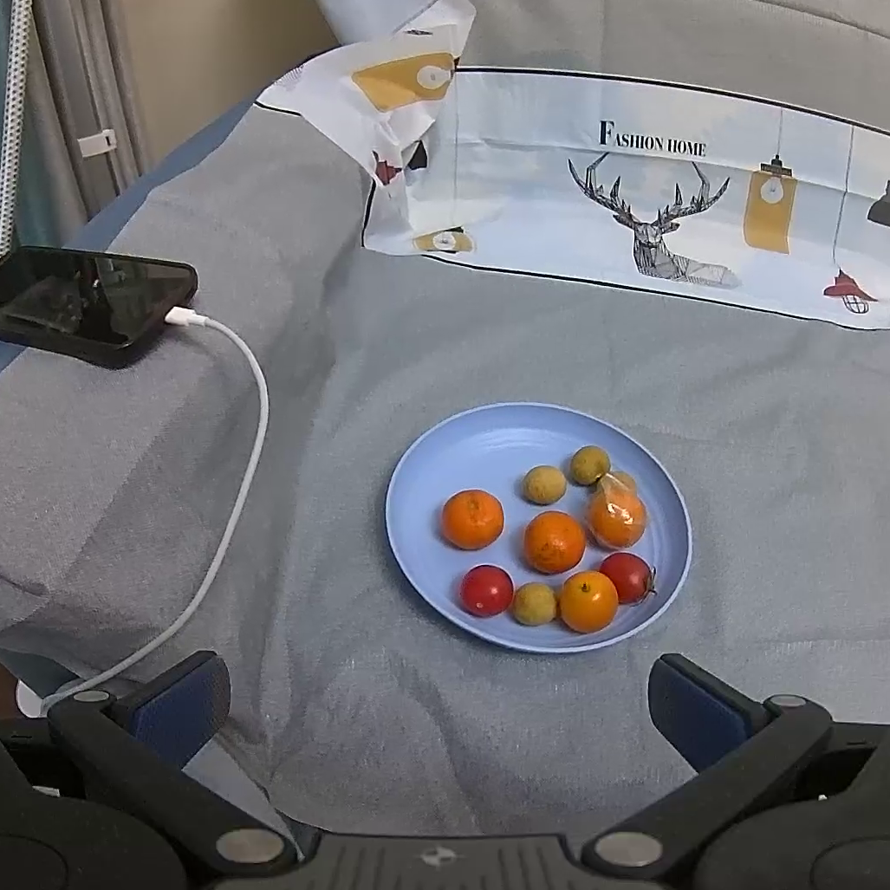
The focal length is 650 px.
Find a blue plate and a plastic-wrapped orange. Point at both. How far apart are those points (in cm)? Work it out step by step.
Blue plate: pixel (488, 445), depth ≈ 44.3 cm
Plastic-wrapped orange: pixel (613, 512), depth ≈ 38.3 cm
Difference across the image ≈ 8.6 cm
Depth difference = 44.3 − 38.3 = 6.0 cm
Distance = √(difference across the image² + depth difference²) = √(8.6² + 6.0²) = 10.5 cm
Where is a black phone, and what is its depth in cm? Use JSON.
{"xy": [98, 308], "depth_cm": 28.5}
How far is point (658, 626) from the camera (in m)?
0.368
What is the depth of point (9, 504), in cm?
22.5
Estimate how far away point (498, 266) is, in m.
0.603
